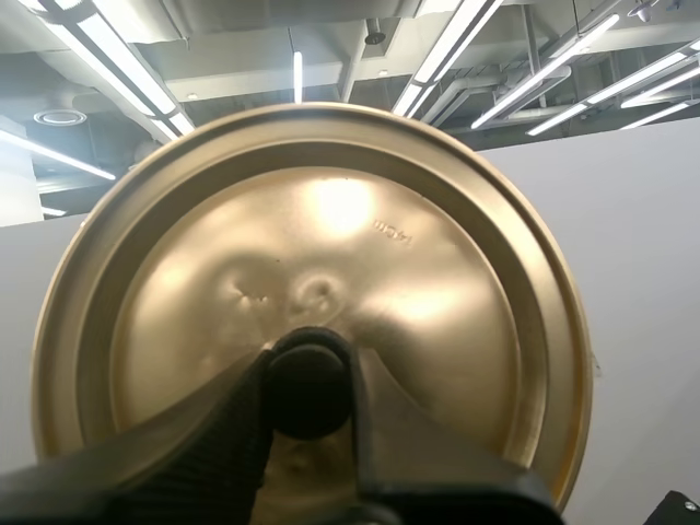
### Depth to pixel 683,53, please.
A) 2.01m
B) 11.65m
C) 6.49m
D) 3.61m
D

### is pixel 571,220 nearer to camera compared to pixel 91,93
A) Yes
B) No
A

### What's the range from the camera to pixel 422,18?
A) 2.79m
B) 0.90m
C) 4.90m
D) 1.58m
A

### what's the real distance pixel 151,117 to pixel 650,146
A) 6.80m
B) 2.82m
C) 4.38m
B

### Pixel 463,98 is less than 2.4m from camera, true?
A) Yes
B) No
B

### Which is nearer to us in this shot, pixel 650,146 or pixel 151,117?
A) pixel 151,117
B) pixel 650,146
B

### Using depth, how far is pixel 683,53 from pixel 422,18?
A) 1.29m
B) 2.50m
B

